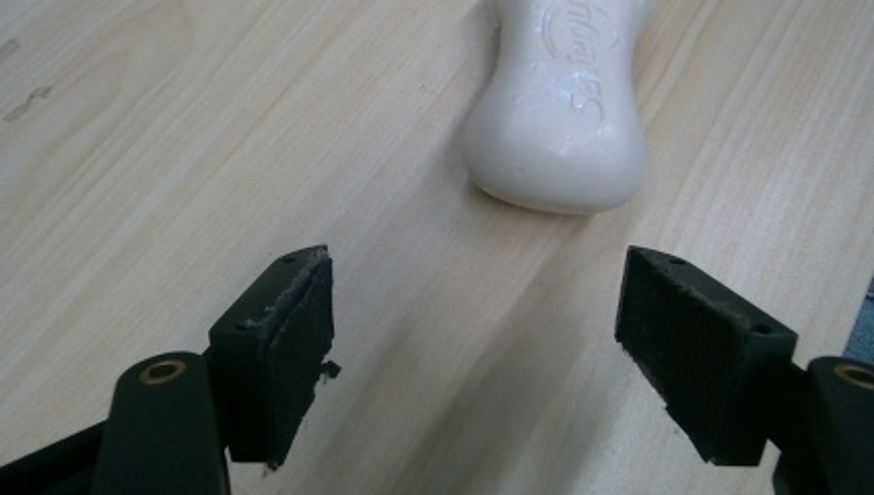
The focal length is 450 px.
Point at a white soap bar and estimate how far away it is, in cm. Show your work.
Pixel: (553, 133)
Endpoints: (477, 103), (636, 107)
Apparent span = √((636 − 477)² + (107 − 103)²) = 159 px
True span ≈ 4.3 cm
Distance from the camera = focal length × true span ÷ apparent span = 450 × 4.3 ÷ 159 = 12.2 cm
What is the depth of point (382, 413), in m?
0.13
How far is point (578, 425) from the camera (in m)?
0.12
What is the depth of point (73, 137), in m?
0.15
